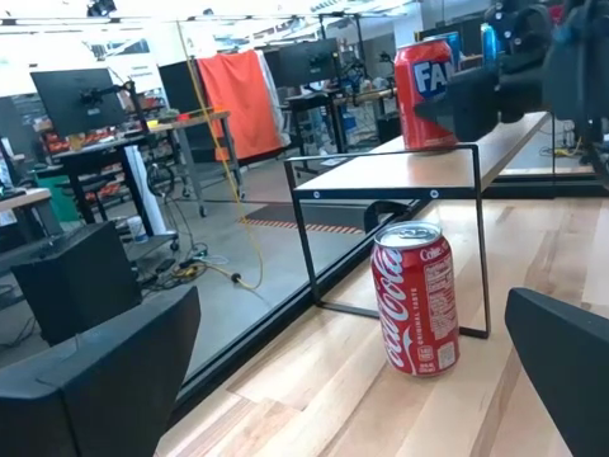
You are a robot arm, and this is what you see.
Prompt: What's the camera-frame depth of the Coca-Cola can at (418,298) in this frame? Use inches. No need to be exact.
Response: 12 inches

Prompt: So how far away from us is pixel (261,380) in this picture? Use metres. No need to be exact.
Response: 0.39 metres

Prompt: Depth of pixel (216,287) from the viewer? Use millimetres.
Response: 2754 millimetres

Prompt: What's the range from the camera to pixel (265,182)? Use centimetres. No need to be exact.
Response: 540 centimetres

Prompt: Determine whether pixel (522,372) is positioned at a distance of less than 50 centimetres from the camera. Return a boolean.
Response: true

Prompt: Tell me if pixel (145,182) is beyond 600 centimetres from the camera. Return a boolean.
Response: false

